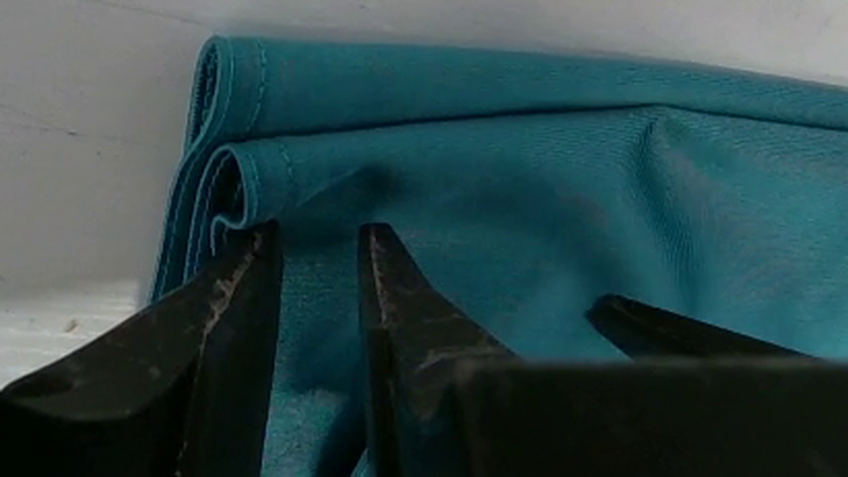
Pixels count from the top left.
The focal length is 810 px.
the napkin located at x=630, y=184 side relative to gripper (left/right) ... Right.
forward distance from fingertips along the approach axis to the napkin located at x=630, y=184 ... 2 cm.
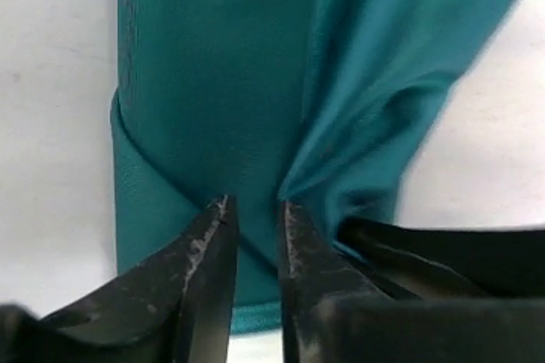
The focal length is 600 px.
forward distance from fingertips along the approach axis to the plain teal soft-cloth napkin located at x=243, y=3 ... 5 cm.
